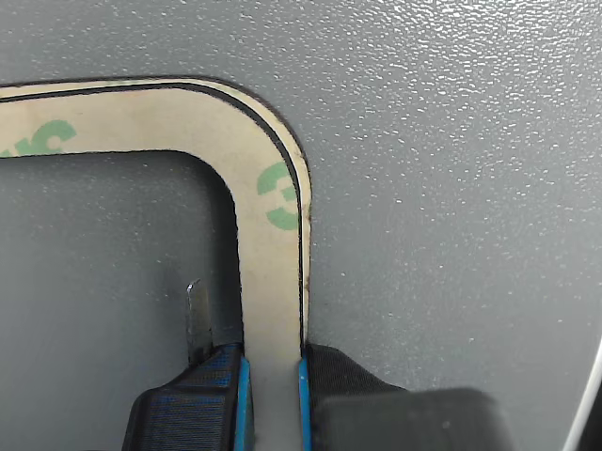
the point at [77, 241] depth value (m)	0.13
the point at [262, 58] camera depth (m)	0.12
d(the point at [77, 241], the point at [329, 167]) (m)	0.06
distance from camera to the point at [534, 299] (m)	0.14
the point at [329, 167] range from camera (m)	0.12
